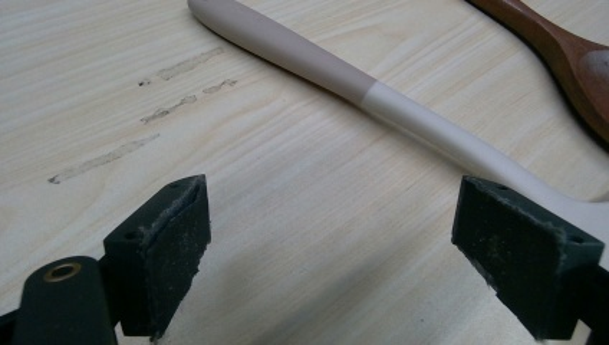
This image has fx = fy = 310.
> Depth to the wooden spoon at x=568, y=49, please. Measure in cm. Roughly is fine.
Approximately 18 cm
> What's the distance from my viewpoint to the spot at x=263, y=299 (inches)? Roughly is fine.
Approximately 5 in
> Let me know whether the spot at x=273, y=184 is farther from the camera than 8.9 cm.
Yes
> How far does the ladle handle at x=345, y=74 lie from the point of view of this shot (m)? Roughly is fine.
Approximately 0.16 m
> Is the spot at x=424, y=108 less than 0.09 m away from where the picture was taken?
No
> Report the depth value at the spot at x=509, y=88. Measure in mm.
Approximately 181 mm
